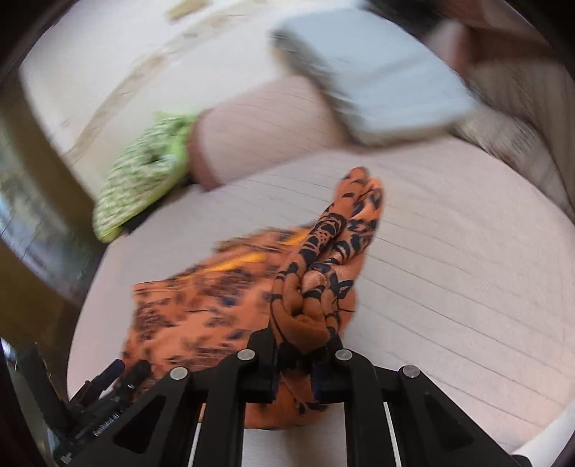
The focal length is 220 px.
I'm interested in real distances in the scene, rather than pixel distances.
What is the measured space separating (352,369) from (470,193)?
35.6 centimetres

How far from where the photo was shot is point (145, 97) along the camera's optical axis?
60.1cm

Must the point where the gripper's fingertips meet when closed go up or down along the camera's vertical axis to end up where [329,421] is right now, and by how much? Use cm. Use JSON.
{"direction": "down", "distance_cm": 13.7}

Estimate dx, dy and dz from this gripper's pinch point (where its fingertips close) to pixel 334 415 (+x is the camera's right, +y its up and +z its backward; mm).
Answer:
(44, -131, -42)

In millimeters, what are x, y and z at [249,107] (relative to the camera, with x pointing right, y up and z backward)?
(-107, 378, -497)

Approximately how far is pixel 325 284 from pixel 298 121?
52.2 centimetres

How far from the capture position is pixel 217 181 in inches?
23.57

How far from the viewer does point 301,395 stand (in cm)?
9.3

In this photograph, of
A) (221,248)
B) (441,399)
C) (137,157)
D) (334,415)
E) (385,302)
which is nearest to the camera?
(441,399)

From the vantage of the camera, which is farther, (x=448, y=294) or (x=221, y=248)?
(x=221, y=248)

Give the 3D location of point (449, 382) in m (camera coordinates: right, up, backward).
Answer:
(0.156, -0.130, -0.142)

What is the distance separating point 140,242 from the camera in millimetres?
558

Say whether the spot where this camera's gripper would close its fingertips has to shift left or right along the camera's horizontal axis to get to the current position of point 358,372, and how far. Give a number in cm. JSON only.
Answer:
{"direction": "right", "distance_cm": 2.3}

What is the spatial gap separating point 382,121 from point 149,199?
0.689 meters

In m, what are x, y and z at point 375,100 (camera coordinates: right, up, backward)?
(0.173, 0.297, -0.344)

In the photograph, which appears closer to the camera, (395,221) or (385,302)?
(385,302)

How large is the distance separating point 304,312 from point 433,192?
327 mm

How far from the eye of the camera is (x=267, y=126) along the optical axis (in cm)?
51.1

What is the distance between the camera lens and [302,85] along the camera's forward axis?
1.466ft

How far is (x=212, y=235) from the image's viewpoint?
17.36 inches

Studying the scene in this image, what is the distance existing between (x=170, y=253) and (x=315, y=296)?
45.8cm

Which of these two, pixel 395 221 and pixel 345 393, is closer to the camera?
pixel 345 393

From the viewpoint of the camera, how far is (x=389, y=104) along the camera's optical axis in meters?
0.337

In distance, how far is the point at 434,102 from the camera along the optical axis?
0.982 feet

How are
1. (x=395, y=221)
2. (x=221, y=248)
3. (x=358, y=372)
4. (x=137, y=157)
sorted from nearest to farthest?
1. (x=358, y=372)
2. (x=395, y=221)
3. (x=221, y=248)
4. (x=137, y=157)

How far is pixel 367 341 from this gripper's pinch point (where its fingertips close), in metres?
0.132

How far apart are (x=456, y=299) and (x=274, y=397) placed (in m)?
0.226
